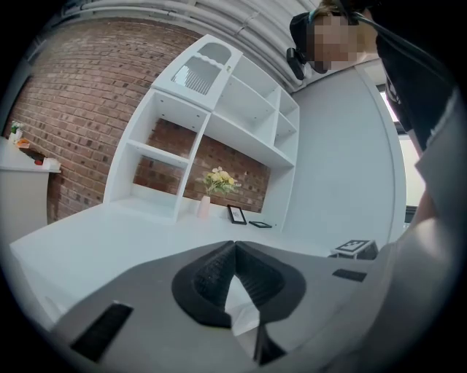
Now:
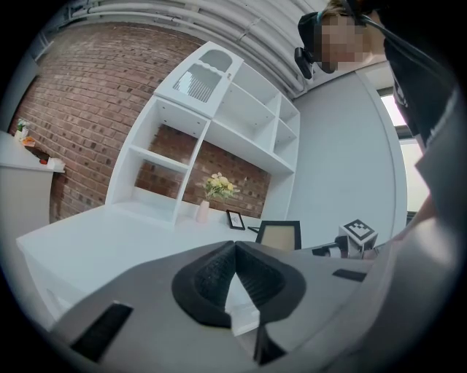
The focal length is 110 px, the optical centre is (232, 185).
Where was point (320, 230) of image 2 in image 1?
[320, 224]
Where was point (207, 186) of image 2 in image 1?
[208, 181]
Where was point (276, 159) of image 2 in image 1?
[276, 152]
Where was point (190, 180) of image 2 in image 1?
[190, 175]
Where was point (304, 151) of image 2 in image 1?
[304, 145]
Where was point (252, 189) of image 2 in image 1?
[252, 183]
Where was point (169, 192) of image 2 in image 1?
[169, 188]
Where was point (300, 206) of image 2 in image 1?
[301, 200]
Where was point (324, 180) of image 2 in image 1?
[324, 174]
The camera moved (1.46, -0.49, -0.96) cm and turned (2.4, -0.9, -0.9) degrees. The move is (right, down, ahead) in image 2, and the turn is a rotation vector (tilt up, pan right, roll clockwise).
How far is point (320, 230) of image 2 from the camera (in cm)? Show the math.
Same point in image 1: (320, 224)
Lens distortion: too large to triangulate
Depth: about 70.6 cm
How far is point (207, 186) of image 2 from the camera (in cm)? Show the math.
Same point in image 1: (208, 181)
Lens distortion: small
Corrected for the turn = (208, 181) rotated by (-2.4, 0.9, 0.9) degrees = (210, 185)
Shift in x = 210 - 207 = 3 px, too small to triangulate
Depth: about 65.3 cm
